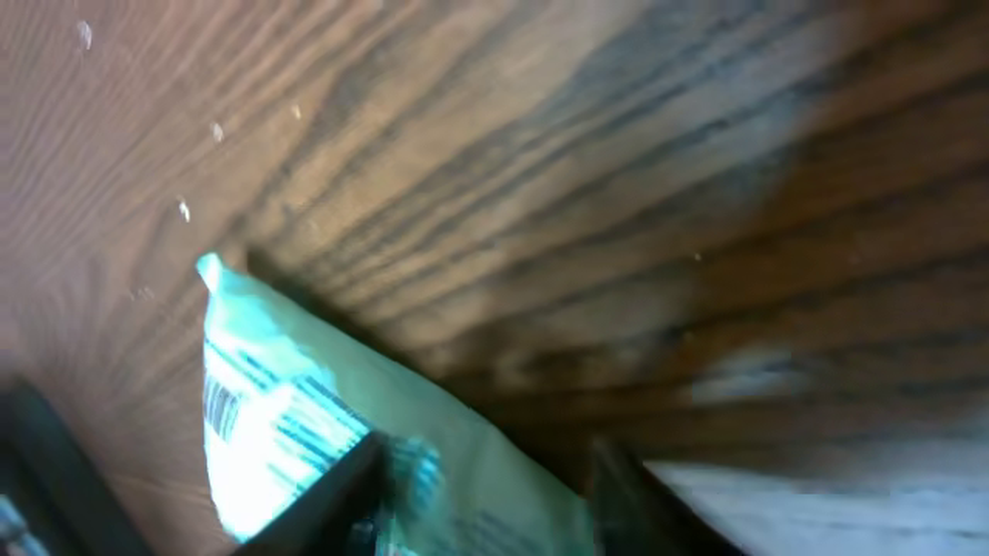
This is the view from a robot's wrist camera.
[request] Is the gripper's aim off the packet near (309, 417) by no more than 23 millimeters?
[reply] no
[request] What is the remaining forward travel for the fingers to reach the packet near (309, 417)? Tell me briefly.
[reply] Close to 13 millimeters.
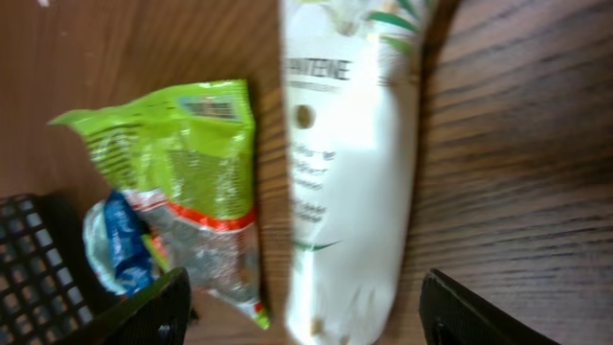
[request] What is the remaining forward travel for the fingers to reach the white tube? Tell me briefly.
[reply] Close to 30 millimeters.
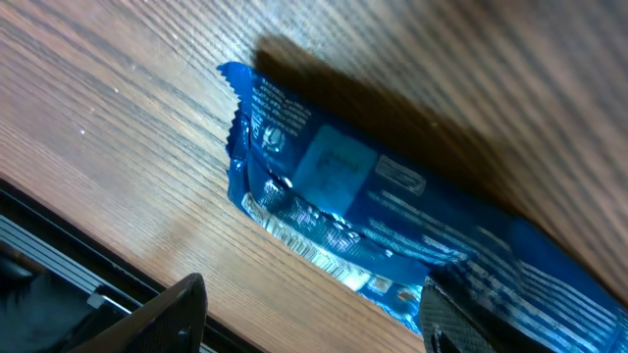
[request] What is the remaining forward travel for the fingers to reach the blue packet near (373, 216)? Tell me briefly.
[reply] Close to 10 millimeters.
